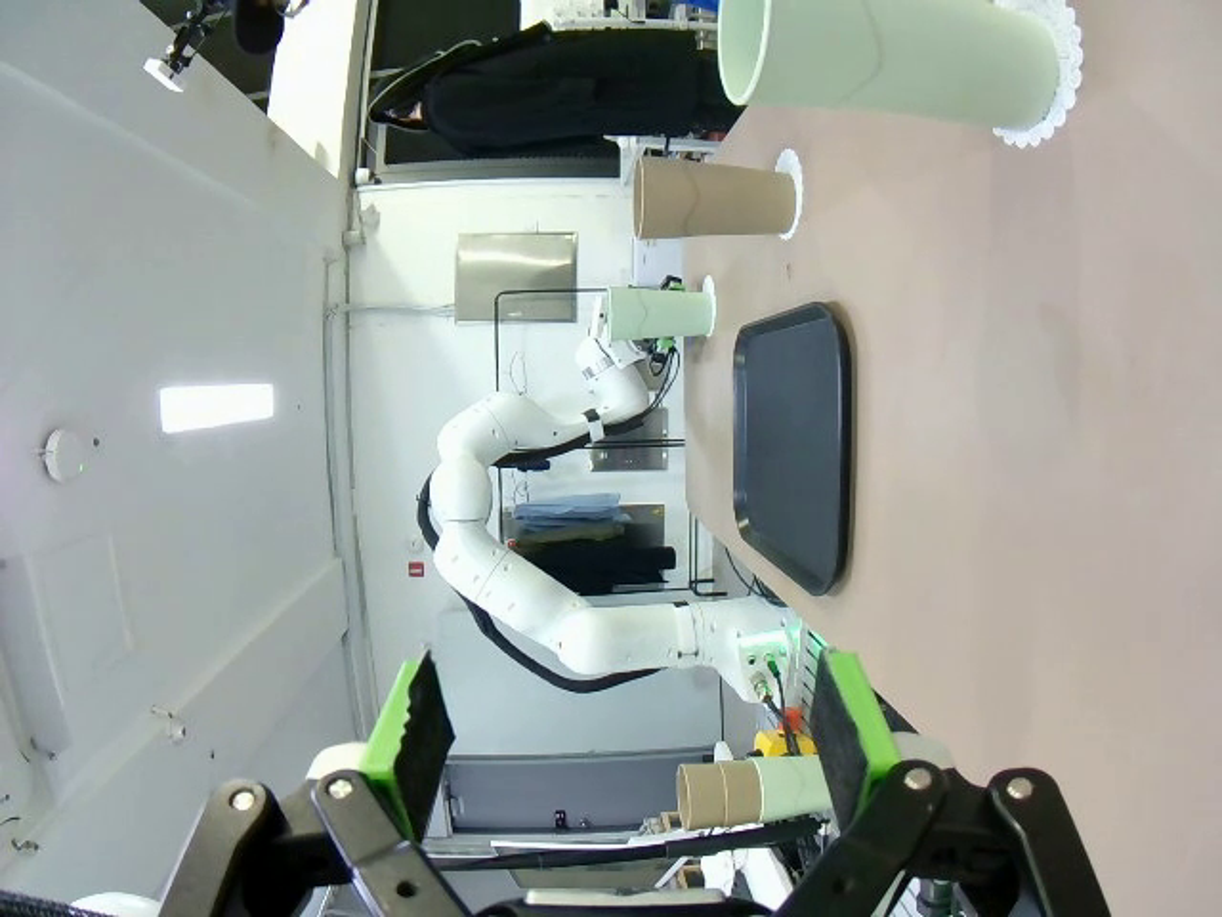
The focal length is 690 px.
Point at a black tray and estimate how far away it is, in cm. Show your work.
Location: (791, 358)
Opposite edges: (792, 312), (792, 577)
Size in pixels = 577 - 312 = 265 px
Real size: about 26.2 cm
Distance = focal length * real size / size in pixels = 690 * 26.2 / 265 = 68.2 cm
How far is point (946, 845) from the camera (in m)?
0.085
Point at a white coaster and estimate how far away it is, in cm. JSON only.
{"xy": [1066, 52], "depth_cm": 23.9}
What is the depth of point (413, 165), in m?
4.216
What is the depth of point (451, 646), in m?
4.433
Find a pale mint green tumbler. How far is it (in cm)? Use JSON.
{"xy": [969, 62], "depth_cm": 24.5}
